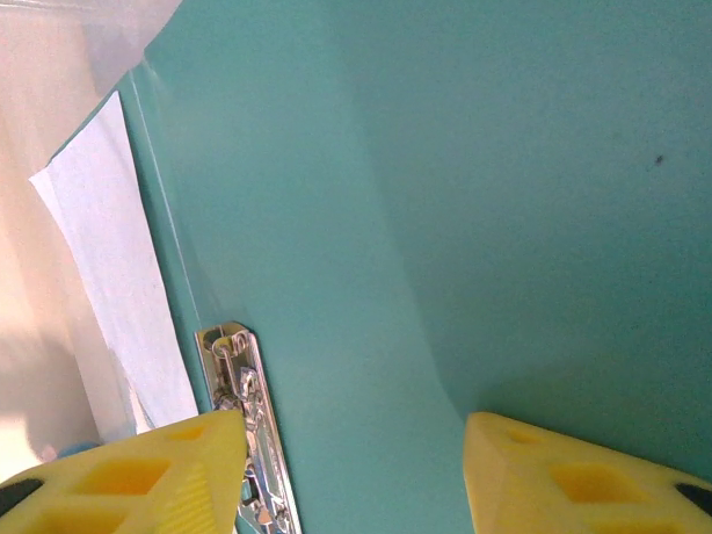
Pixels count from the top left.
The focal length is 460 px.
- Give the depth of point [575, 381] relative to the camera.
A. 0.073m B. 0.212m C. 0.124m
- A
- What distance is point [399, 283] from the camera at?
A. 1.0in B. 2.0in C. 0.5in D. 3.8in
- D
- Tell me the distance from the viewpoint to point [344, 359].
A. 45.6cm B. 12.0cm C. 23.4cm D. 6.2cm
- B
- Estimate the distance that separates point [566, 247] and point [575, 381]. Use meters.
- 0.022m.
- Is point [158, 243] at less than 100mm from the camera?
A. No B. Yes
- A
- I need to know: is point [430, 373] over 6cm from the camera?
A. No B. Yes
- B
